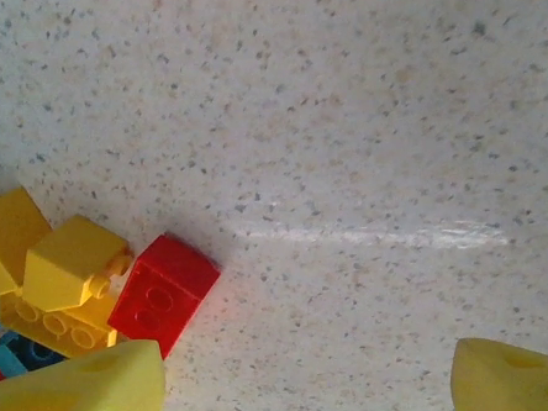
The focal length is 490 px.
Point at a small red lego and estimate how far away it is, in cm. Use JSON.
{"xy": [169, 280], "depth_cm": 19.5}
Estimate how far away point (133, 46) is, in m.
0.180
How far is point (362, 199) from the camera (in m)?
0.181
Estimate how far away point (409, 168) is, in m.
0.171
